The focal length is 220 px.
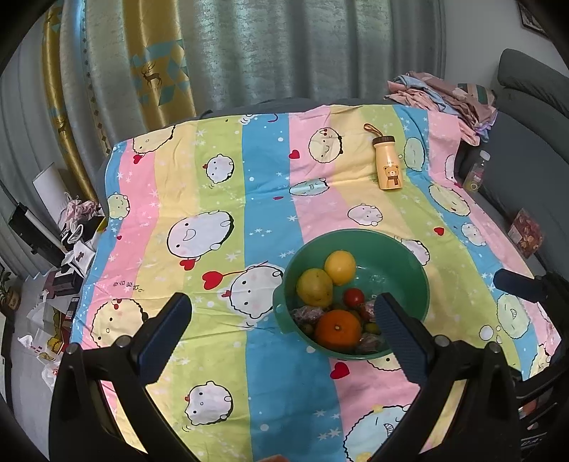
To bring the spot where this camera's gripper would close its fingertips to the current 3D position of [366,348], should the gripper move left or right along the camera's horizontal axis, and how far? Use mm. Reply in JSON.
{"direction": "right", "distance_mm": 109}

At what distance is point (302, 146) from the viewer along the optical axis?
519mm

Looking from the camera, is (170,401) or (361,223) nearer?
(170,401)

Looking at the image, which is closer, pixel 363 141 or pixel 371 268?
pixel 371 268

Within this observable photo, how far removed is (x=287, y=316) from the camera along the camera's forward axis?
0.249 m

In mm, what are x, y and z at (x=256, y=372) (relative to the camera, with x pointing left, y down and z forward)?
(41, 199, 260)

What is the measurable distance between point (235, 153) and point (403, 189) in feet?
1.499

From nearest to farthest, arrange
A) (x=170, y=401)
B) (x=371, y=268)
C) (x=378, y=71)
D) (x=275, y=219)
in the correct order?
(x=170, y=401), (x=371, y=268), (x=275, y=219), (x=378, y=71)

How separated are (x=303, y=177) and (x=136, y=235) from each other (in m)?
0.472

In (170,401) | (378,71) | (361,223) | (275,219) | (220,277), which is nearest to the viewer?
(170,401)

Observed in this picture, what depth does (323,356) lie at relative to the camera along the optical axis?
27.1cm

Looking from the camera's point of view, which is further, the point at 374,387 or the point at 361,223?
the point at 361,223

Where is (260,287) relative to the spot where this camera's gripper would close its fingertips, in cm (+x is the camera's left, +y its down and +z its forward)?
(4.3, 6.0, 23.3)

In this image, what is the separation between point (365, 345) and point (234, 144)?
0.507 metres

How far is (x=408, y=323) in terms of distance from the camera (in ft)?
0.253

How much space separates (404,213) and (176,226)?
55.4 centimetres

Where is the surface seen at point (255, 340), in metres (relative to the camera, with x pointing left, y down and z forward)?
(0.045, 0.163, 0.296)

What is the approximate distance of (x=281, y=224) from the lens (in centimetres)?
47.1

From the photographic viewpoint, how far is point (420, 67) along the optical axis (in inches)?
30.94

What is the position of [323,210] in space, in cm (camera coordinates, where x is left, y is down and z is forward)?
(-8.7, -5.0, 48.7)

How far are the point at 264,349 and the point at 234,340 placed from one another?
49 millimetres

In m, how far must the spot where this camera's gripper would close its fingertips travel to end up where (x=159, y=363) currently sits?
0.084

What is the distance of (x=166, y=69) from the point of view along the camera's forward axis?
0.596m

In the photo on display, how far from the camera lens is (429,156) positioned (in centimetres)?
56.4

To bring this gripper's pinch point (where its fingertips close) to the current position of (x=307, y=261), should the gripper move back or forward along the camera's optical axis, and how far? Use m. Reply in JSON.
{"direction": "forward", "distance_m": 0.199}

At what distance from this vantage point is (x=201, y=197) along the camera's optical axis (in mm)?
545

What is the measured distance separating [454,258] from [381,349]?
0.905 feet
